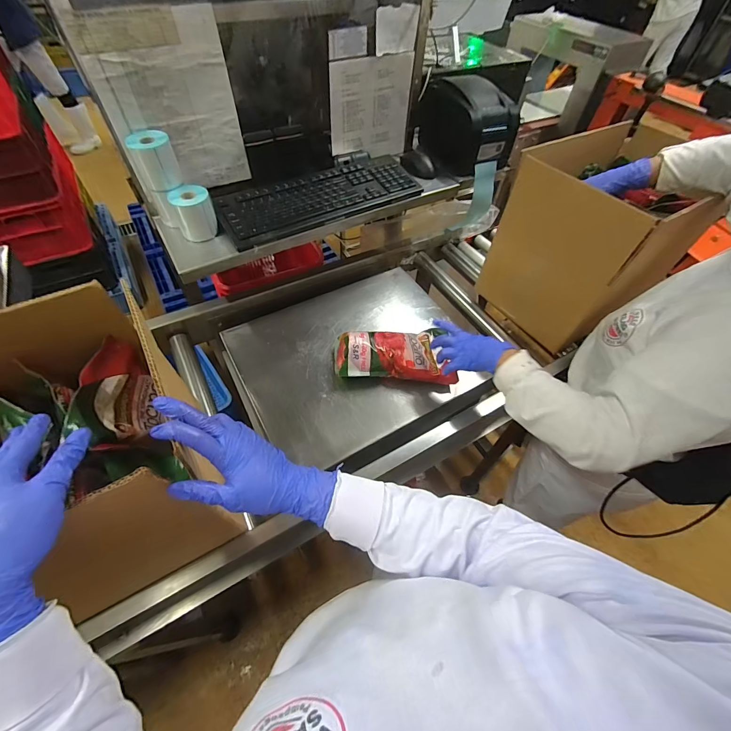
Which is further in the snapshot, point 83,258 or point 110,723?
point 83,258

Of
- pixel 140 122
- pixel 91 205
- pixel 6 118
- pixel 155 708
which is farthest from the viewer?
pixel 91 205

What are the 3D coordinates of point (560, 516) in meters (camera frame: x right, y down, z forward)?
(0.466, 0.361, 0.841)

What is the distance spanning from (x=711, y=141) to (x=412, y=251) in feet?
2.050

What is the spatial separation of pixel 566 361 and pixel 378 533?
0.645 metres

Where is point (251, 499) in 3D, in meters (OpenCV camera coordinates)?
(-0.112, 0.133, 0.349)

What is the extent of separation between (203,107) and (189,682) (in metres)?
1.521

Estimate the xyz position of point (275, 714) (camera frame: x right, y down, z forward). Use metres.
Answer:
(-0.059, 0.231, 0.233)

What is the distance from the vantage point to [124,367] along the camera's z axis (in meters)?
0.494

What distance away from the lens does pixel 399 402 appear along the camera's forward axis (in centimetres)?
73.8

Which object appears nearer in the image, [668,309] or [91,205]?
[668,309]

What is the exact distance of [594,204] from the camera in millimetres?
613

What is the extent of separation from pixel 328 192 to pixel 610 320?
2.012 feet

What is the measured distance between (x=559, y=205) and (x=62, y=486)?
2.705 feet

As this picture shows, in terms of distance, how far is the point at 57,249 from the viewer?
159.2 cm

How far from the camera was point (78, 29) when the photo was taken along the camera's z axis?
51.2cm

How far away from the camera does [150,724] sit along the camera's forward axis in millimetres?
987

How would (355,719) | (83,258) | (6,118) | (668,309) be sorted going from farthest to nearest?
(83,258)
(6,118)
(668,309)
(355,719)

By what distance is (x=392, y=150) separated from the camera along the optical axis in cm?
91.5

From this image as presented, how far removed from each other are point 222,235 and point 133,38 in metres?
0.302

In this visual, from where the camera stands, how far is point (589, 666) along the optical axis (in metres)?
0.187

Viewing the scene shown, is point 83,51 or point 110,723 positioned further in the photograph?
point 83,51

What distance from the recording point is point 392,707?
20.7 cm
